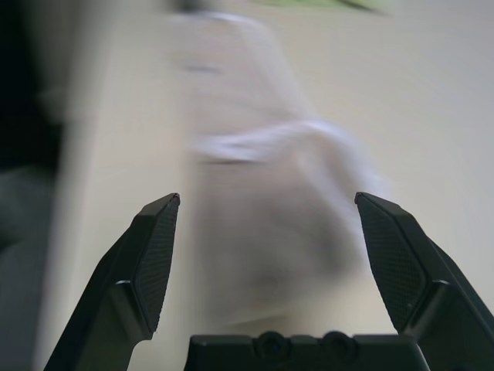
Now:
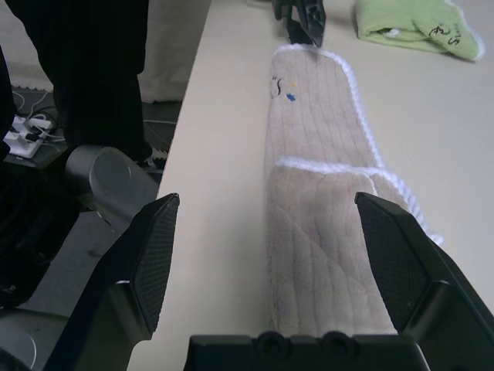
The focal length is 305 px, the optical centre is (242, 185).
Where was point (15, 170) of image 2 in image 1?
out of view
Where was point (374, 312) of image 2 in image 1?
[338, 268]
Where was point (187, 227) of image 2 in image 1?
[122, 225]
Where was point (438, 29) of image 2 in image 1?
out of view
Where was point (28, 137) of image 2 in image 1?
out of view
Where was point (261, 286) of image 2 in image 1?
[215, 269]
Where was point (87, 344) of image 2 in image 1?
on the gripper
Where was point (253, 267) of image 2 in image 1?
[203, 251]
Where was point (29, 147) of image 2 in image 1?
out of view
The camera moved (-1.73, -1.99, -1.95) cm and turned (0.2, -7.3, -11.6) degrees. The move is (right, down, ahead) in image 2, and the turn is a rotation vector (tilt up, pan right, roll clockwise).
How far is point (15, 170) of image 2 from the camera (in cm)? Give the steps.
Same point in image 1: out of view, so can't triangulate
Estimated depth ≈ 34.5 cm
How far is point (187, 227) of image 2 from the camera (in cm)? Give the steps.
Same point in image 1: (122, 225)
Lens distortion: small
Without the rotation = (122, 225) rotated by (-0.2, 7.3, 11.6) degrees = (159, 204)
Disparity in x = 159 − 187 = -28 px
Pixels from centre = 159 − 242 = -83 px
Depth = (focal length × move right − pixels from centre × move ahead) ÷ disparity = (305 × (-1.73) − (-83) × (-1.95)) ÷ (-28) = (-527.65 − 161.85) ÷ (-28) = -689.5 ÷ (-28) = 24.6 cm
